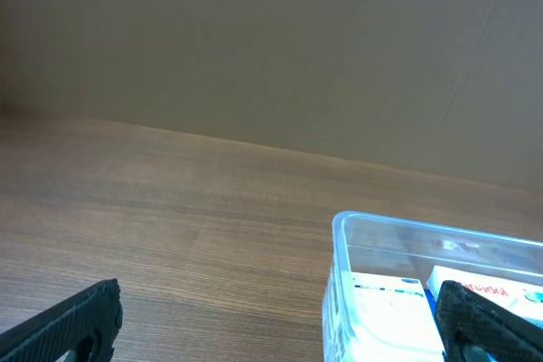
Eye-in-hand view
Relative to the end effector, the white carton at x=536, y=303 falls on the right.
